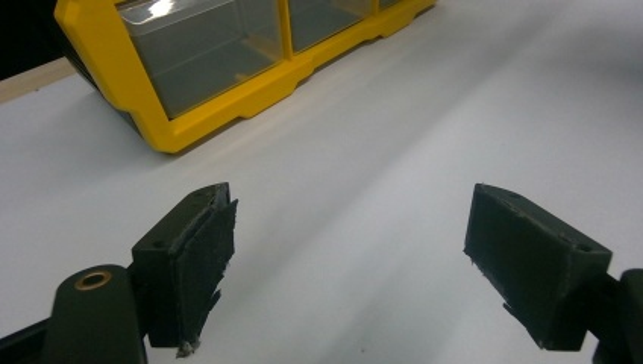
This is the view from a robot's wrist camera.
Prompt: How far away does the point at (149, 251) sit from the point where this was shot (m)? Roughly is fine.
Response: The range from the camera to the point at (149, 251) is 0.06 m.

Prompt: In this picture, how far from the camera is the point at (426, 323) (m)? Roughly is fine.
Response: The camera is separated from the point at (426, 323) by 0.17 m.

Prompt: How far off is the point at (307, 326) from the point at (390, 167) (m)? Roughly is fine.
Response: Taking depth into account, the point at (390, 167) and the point at (307, 326) are 0.13 m apart.

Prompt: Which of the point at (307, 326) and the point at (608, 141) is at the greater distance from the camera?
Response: Depth comparison of the point at (307, 326) and the point at (608, 141): the farther is the point at (608, 141).

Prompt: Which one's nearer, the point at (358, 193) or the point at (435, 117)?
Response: Between the point at (358, 193) and the point at (435, 117), the lens is nearest to the point at (358, 193).

